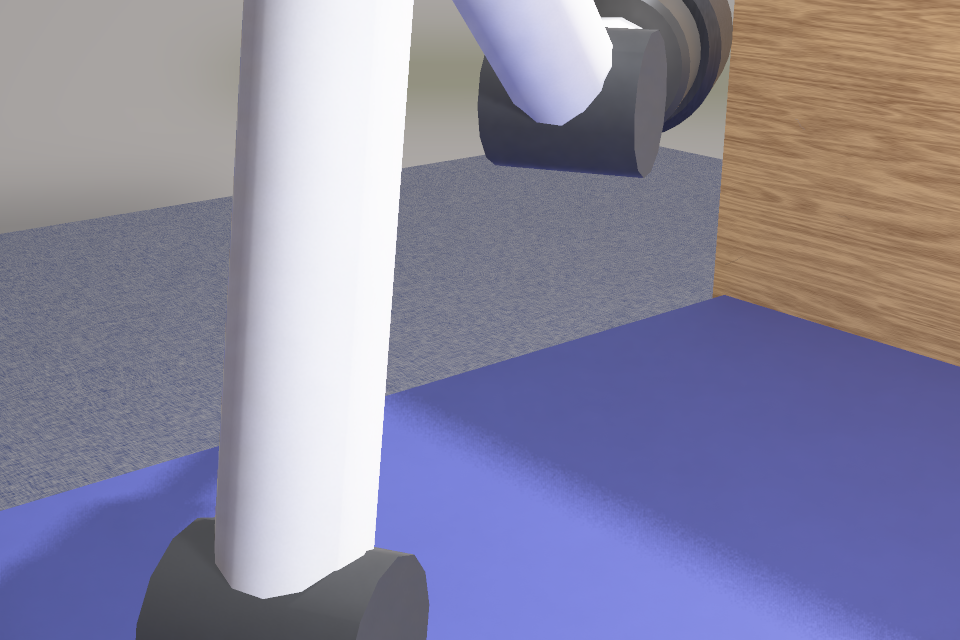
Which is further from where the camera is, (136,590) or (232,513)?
(136,590)

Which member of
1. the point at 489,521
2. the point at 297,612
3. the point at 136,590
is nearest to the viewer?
the point at 297,612

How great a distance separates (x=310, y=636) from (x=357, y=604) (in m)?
0.014

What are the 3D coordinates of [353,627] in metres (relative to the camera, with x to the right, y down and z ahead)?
(-0.030, 0.074, 0.307)

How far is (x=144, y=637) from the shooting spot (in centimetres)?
32.1

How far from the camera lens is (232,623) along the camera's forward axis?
0.315 metres

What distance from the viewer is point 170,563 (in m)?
0.327

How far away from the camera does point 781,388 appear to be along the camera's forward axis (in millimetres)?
846

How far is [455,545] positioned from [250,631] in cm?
33.4

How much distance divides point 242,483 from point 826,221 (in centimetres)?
71.7

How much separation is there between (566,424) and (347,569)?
1.558 ft

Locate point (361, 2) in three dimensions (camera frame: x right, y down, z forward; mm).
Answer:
(-28, -74, 298)

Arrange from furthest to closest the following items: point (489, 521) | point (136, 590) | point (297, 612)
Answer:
point (489, 521) → point (136, 590) → point (297, 612)

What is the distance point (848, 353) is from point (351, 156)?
678 mm

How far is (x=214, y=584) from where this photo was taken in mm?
321

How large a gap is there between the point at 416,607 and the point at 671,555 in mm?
315

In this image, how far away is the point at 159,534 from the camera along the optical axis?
649 millimetres

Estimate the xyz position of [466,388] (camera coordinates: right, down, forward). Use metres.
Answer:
(-0.009, 0.045, 0.840)

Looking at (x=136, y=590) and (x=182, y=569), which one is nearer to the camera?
(x=182, y=569)

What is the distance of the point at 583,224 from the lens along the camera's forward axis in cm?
486.9

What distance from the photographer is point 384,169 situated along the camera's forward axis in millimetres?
311

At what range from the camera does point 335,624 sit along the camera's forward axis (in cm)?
30.8
